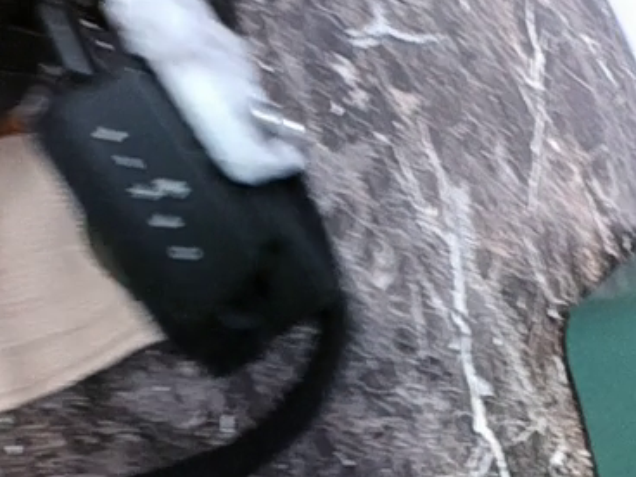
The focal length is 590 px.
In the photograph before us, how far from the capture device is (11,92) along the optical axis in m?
0.11

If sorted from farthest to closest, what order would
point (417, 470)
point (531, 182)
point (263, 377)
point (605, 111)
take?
point (605, 111), point (531, 182), point (417, 470), point (263, 377)

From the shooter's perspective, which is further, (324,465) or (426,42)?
(426,42)

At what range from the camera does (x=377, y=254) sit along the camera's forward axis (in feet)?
0.79

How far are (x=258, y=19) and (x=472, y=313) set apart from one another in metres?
0.16

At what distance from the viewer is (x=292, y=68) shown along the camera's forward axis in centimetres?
24.0

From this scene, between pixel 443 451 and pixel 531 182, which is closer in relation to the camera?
pixel 443 451

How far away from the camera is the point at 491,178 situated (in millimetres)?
298

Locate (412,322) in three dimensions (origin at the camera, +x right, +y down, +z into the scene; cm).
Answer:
(4.0, 3.5, 24.4)

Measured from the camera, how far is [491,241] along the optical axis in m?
0.29

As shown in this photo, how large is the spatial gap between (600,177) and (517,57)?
10.1cm

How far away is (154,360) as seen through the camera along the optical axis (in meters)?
0.18

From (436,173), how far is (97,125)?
0.21 metres

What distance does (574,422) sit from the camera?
0.30 metres

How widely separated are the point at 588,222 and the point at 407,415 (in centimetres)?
19.8

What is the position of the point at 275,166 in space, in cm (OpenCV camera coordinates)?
(-0.6, -1.0, 8.2)

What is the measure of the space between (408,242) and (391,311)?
0.03m

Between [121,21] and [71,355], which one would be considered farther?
[71,355]

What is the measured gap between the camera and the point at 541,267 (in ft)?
1.01

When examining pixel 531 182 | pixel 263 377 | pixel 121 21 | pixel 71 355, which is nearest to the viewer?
pixel 121 21

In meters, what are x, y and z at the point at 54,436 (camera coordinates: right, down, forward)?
(-0.077, 0.057, 0.155)

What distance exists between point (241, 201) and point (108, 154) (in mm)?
20

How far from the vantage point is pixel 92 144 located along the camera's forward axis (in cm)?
7.8
